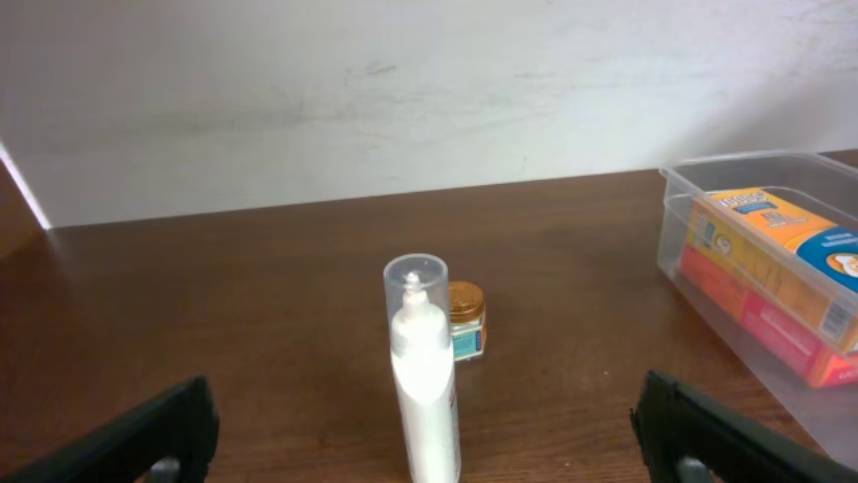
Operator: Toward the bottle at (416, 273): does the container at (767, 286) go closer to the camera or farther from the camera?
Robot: closer
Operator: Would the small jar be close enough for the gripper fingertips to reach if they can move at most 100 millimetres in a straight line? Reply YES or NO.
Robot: NO
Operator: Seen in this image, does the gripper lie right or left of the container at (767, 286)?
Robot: left
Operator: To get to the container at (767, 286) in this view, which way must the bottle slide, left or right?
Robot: right
